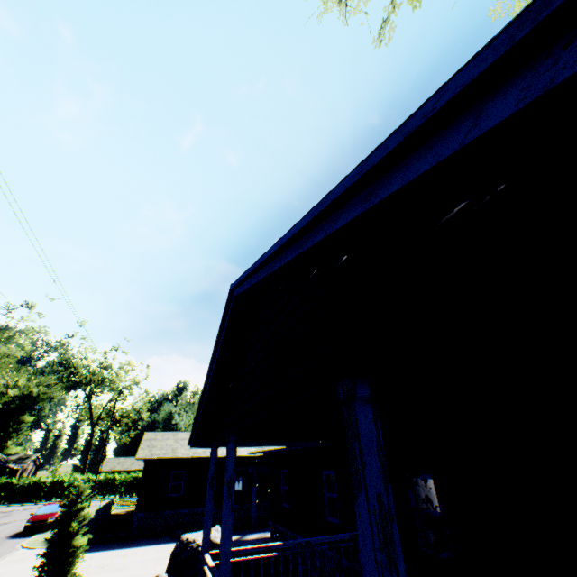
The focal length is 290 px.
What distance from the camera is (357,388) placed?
223 centimetres

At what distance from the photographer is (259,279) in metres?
3.54

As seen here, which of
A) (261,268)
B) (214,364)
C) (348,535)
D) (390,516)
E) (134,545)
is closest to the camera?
(390,516)

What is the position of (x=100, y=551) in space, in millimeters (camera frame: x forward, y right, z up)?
(15883, -10349, -14468)

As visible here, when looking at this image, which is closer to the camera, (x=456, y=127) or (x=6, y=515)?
(x=456, y=127)

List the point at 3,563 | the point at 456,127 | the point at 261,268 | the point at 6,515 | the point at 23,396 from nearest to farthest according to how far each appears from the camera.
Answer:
1. the point at 456,127
2. the point at 261,268
3. the point at 3,563
4. the point at 6,515
5. the point at 23,396

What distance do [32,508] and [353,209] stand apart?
53187 millimetres

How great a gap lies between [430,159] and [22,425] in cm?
9932

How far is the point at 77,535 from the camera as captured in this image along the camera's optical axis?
8.50 metres

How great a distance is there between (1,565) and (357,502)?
22.1 m

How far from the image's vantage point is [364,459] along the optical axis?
2.00 m

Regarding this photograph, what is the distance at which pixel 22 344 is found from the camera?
238 feet

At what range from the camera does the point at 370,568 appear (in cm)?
177

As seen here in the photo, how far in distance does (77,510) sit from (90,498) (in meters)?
0.58

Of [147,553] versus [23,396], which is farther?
[23,396]

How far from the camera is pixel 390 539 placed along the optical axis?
181cm

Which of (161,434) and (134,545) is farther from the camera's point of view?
(161,434)

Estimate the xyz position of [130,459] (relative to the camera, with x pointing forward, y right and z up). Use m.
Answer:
(61.91, -33.95, -36.66)

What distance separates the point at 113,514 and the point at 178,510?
495 inches

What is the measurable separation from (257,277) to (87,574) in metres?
17.4

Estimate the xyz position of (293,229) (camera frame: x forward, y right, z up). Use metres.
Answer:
(2.29, 0.04, 0.47)

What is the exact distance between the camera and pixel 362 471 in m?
1.98

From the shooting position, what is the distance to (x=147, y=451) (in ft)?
74.2
